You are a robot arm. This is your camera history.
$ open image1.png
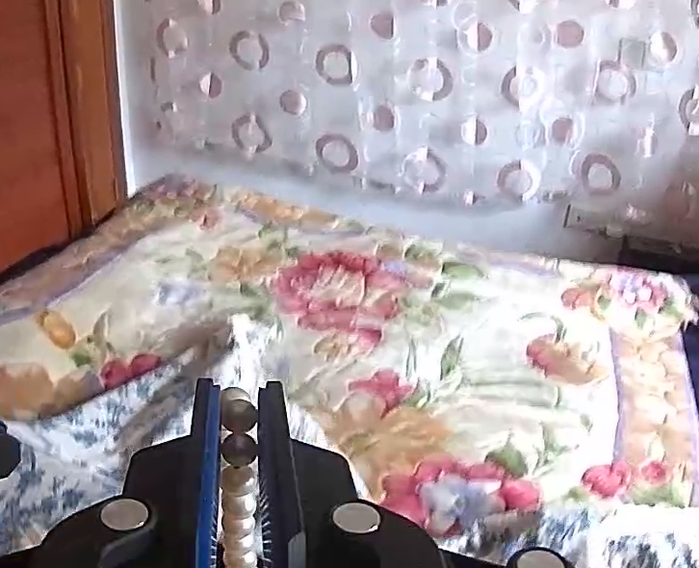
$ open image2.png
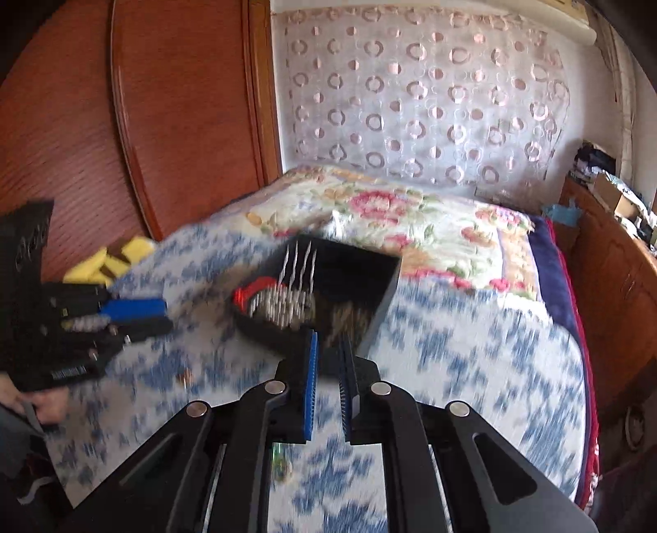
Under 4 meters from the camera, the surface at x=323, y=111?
yes
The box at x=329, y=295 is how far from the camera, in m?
0.27
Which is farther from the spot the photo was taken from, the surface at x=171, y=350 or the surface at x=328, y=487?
surface at x=171, y=350
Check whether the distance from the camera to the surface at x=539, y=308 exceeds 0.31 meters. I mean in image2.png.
yes
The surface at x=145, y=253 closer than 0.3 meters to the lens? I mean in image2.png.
no
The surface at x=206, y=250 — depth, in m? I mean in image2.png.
0.38
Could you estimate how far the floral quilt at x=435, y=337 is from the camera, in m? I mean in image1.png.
1.08
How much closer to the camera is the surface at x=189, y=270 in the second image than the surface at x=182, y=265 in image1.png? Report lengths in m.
0.86
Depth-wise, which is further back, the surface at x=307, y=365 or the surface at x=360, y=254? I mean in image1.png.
surface at x=360, y=254
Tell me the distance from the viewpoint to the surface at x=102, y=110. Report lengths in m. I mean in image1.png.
2.09
